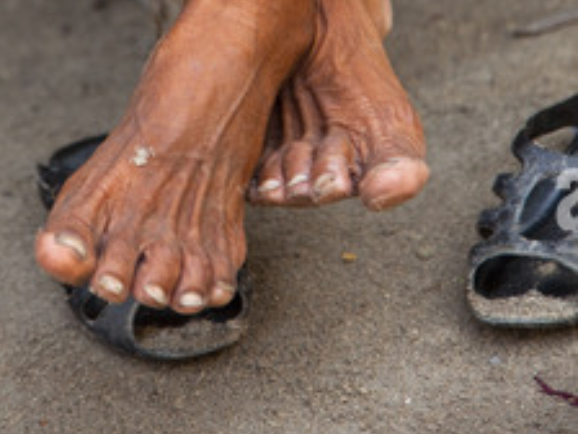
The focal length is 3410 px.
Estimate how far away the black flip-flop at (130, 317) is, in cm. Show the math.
Opposite edges: (38, 163), (226, 350)
True span ~ 13.5 cm
Span in the image = sqrt((226 - 38)**2 + (350 - 163)**2) = 265 px
Distance = focal length * true span / span in the image = 3410 * 13.5 / 265 = 173.7 cm
